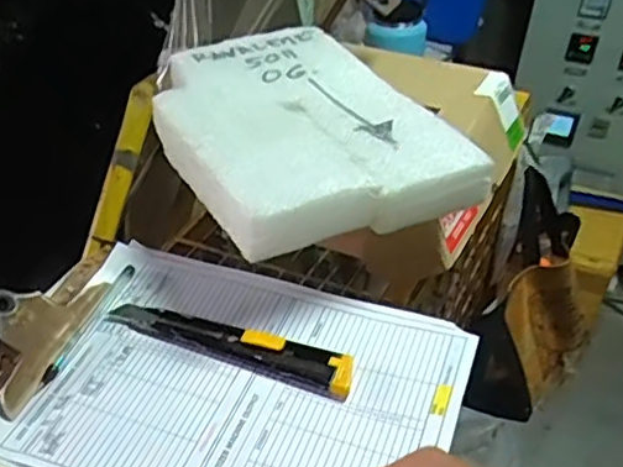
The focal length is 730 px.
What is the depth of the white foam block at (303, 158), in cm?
62.4
